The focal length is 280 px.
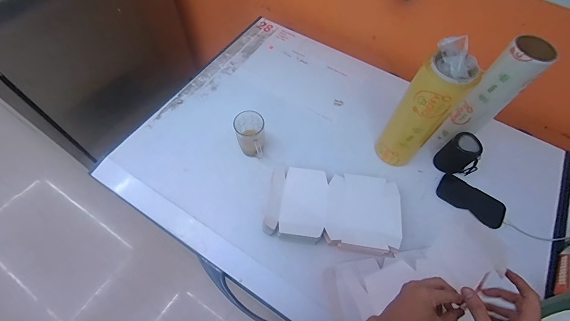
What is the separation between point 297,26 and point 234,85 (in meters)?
0.407

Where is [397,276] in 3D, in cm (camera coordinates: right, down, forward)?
(23.8, 24.4, 58.3)

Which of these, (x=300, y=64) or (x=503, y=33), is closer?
(x=503, y=33)

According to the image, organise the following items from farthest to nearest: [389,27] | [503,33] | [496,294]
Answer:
[389,27]
[503,33]
[496,294]

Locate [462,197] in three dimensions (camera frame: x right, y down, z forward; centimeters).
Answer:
(47.9, 10.0, 74.9)

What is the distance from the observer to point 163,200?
712 millimetres

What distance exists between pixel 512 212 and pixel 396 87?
1.547 feet

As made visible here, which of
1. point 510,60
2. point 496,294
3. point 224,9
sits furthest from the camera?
point 224,9

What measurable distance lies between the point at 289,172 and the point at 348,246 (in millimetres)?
229

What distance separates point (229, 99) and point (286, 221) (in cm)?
45.1

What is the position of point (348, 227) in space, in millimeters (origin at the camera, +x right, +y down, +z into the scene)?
(149, 158, 652)

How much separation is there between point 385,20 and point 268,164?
0.605 meters

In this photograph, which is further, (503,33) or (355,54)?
(355,54)

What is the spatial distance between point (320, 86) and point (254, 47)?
0.967ft

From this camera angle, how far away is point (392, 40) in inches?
36.56

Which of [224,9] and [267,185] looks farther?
[224,9]

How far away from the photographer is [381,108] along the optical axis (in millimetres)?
856

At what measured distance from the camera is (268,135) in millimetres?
805

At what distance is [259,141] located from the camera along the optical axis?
695mm

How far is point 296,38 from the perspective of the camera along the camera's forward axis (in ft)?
3.417

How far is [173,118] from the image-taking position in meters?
0.844

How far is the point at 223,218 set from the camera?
698 mm

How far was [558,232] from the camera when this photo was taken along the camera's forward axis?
73.1cm
